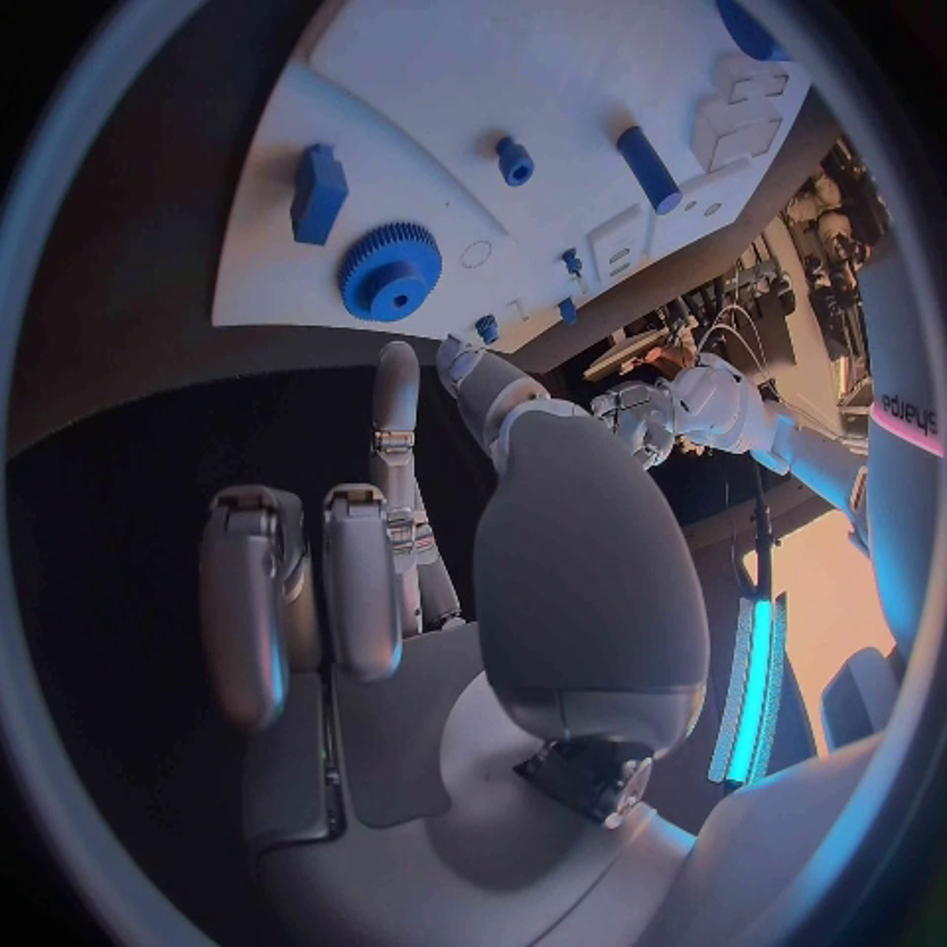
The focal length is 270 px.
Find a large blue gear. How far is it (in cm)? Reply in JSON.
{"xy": [393, 267], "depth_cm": 12.4}
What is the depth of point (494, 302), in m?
0.242
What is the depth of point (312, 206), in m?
0.062
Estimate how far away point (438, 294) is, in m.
0.194
